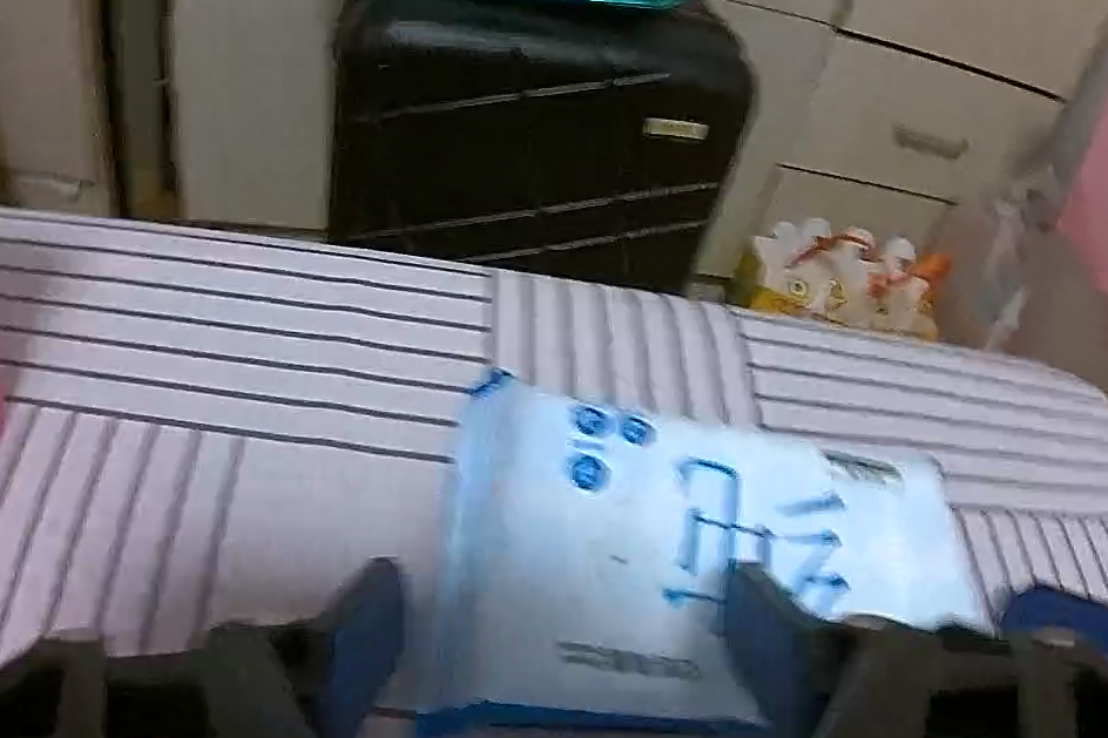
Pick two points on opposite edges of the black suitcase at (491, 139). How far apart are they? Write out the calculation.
Physical size ≈ 34.0 cm
Edges: (334, 134), (736, 147)
Size in pixels = √((736 - 334)² + (147 - 134)²) = 402 px
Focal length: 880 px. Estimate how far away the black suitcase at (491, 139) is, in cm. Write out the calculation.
Depth = focal length × physical size / size in pixels = 880 × 34.0 / 402 = 74.4 cm
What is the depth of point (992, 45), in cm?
88.1
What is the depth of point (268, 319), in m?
0.212
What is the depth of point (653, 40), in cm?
68.3
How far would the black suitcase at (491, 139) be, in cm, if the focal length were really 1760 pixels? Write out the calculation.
Depth = focal length × physical size / size in pixels = 1760 × 34.0 / 402 = 148.9 cm
